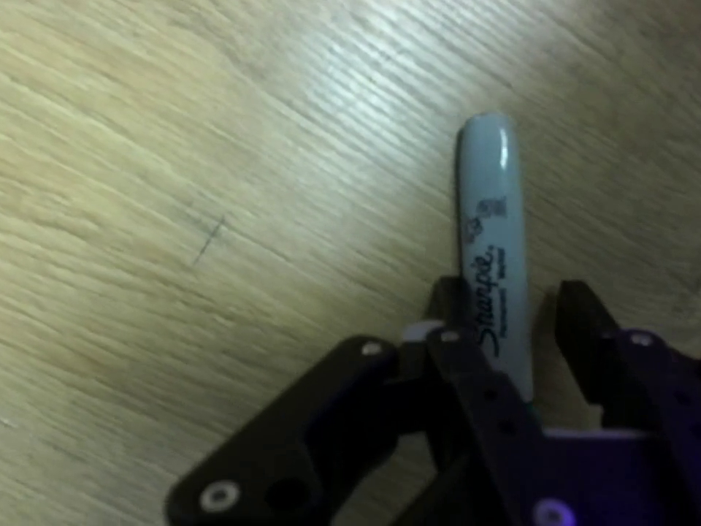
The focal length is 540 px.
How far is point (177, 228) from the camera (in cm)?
16.5
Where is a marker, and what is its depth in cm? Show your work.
Location: (491, 190)
Edges: (458, 261), (525, 257)
Span in the image = sqrt((525 - 458)**2 + (261 - 257)**2) = 67 px
Actual span ~ 2.0 cm
Depth = focal length * actual span / span in the image = 540 * 2.0 / 67 = 16.1 cm
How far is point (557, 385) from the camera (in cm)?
18.1
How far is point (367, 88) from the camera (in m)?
0.169
